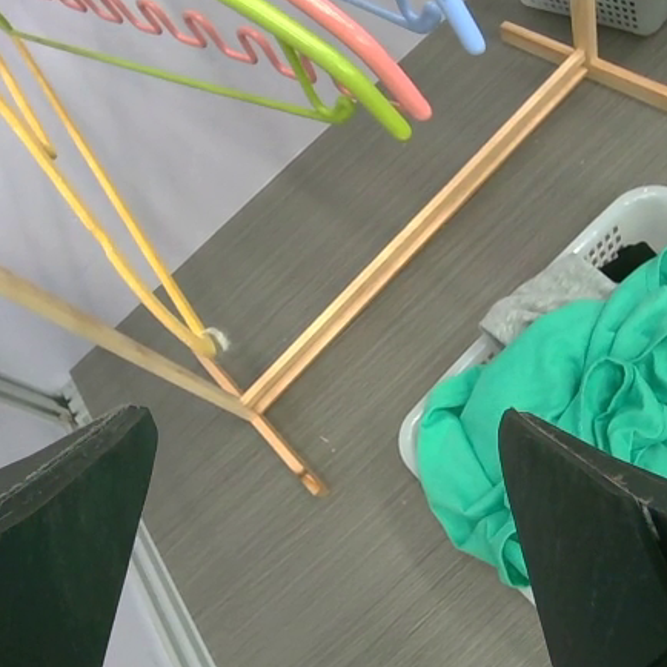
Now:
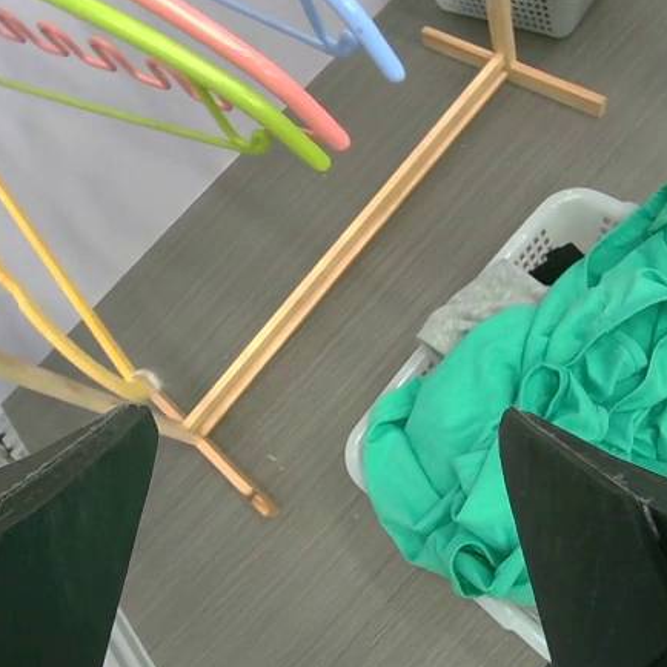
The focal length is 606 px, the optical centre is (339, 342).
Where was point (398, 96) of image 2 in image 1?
[473, 91]
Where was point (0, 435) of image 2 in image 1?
[66, 400]
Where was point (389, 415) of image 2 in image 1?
[446, 402]
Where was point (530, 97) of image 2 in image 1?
[610, 95]
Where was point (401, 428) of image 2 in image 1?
[457, 415]
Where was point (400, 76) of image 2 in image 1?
[481, 49]
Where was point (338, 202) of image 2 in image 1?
[406, 193]
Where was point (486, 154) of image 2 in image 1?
[560, 151]
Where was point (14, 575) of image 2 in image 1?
on the gripper
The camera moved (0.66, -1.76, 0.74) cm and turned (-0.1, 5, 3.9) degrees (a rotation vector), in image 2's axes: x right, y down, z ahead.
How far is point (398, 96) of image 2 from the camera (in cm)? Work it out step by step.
Same point in image 1: (473, 91)
Lens distortion: small
With the camera's turn undone = (473, 91) rotated by (0.1, -5, -3.9) degrees = (401, 87)
Shift in y = 87 − 96 = -9 px, too small to triangulate
Estimated depth ≈ 80.2 cm
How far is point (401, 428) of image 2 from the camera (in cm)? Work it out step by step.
Same point in image 1: (457, 415)
Lens distortion: small
With the camera's turn undone = (457, 415) rotated by (0.1, -5, -3.9) degrees = (407, 407)
Shift in y = 407 − 428 = -21 px
Pixels from centre = 407 − 342 = 65 px
Depth = (focal length × move down − pixels from centre × move ahead) ÷ shift = (606 × (-1.76) − 65 × 0.74) ÷ (-21) = (-1066.56 − 48.1) ÷ (-21) = -1114.66 ÷ (-21) = 53.1 cm
